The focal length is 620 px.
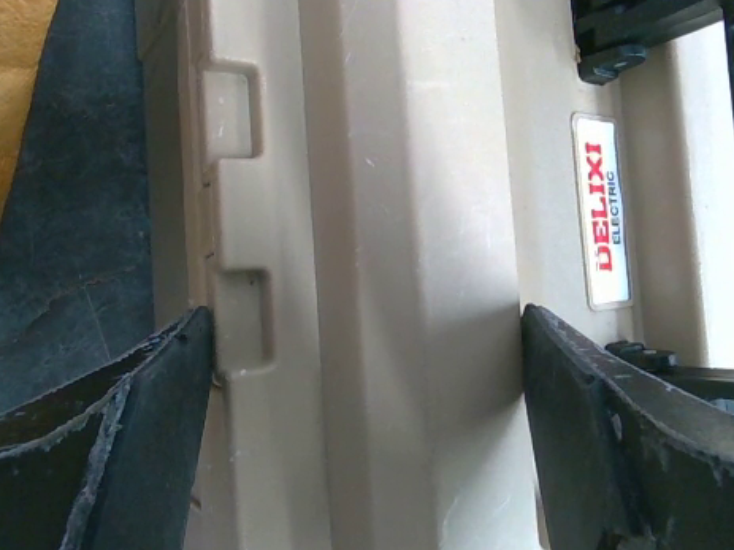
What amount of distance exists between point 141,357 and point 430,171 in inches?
2.75

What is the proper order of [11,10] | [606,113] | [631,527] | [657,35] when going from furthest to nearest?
[606,113]
[657,35]
[11,10]
[631,527]

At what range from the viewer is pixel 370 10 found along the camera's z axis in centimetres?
13.4

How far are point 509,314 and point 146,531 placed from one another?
0.288 ft

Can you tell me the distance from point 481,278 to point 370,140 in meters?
0.040

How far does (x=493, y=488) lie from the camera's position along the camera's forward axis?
5.60 inches

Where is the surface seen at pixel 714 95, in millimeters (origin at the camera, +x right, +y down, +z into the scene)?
(141, -73, 245)

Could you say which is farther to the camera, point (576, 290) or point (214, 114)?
point (576, 290)

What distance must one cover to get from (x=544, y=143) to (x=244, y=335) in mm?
144

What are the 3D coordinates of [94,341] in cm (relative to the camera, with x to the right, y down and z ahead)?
(-12.8, 3.1, 29.4)

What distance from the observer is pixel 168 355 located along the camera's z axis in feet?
0.378

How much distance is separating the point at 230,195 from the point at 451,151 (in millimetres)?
50

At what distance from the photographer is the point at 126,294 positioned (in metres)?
0.303

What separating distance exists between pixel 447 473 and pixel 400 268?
45 millimetres

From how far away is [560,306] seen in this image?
0.748ft

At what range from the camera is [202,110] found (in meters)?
0.138

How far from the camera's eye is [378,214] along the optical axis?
13.4 cm

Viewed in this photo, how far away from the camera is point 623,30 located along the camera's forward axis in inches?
8.92

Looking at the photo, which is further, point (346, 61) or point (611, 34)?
point (611, 34)

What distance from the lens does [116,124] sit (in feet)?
0.992

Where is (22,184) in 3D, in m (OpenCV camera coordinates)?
(-0.156, -0.041, 0.280)

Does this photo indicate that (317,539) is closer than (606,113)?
Yes

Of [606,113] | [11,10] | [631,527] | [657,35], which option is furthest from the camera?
[606,113]
